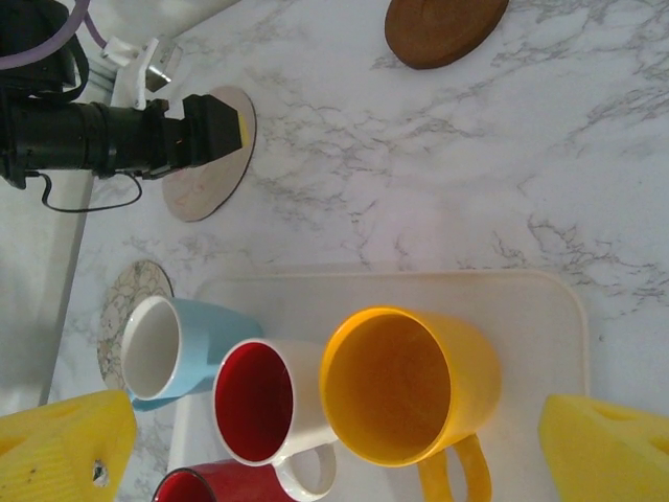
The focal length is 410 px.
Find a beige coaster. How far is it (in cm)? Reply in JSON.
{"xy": [142, 281], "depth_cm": 54.9}
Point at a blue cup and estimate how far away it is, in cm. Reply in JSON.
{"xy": [165, 340], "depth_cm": 36.7}
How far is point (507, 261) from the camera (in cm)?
28.6
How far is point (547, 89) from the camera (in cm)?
29.3
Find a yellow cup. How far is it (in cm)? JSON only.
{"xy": [412, 377], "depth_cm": 29.9}
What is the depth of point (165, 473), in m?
0.45
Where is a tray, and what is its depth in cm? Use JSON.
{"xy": [533, 319], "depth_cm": 26.6}
